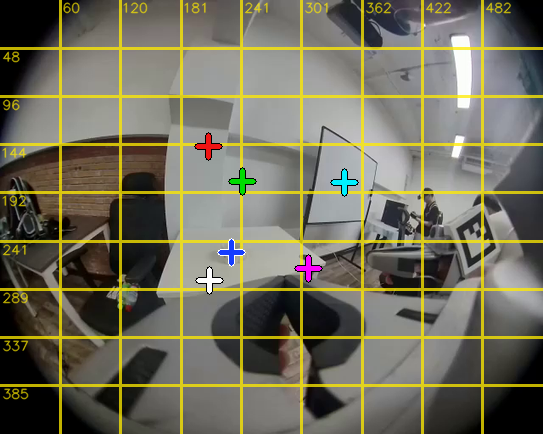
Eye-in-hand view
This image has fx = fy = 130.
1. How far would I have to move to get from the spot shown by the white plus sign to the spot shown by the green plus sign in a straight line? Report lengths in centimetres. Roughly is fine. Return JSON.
{"estimate_cm": 88}
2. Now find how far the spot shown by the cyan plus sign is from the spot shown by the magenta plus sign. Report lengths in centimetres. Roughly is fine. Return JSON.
{"estimate_cm": 104}
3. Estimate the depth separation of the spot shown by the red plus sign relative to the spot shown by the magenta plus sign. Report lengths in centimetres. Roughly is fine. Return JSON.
{"estimate_cm": 11}
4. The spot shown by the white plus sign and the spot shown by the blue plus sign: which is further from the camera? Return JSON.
{"estimate": "spot shown by the blue plus sign"}
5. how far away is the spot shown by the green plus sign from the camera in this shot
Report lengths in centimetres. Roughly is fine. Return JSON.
{"estimate_cm": 112}
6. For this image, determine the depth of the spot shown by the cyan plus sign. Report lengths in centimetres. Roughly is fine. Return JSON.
{"estimate_cm": 125}
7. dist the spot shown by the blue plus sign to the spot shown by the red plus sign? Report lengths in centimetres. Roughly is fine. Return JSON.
{"estimate_cm": 72}
